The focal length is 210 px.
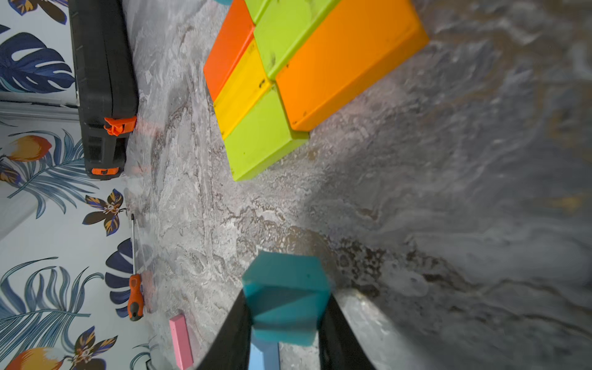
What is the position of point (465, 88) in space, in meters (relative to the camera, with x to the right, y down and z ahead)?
(0.059, -0.028, 0.068)

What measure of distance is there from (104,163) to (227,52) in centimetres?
55.4

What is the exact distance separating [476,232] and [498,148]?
26 mm

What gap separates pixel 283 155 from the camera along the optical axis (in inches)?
4.85

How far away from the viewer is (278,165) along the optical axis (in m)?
0.134

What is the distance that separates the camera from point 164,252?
346mm

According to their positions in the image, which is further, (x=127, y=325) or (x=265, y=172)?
(x=127, y=325)

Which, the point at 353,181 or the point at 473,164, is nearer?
the point at 473,164

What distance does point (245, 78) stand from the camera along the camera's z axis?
12.6 cm

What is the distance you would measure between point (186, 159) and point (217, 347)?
0.728 ft

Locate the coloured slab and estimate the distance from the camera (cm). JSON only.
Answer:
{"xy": [307, 63], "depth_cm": 9.4}

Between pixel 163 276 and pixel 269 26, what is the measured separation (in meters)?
0.401

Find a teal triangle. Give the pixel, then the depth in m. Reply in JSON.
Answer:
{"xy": [281, 275], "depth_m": 0.085}

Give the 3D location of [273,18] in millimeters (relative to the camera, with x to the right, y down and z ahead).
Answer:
(-6, -77, 105)

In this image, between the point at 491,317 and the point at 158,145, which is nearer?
the point at 491,317

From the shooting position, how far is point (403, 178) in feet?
0.271

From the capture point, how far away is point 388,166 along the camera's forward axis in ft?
0.283

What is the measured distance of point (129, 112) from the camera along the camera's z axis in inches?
15.45

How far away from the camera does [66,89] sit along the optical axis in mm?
613
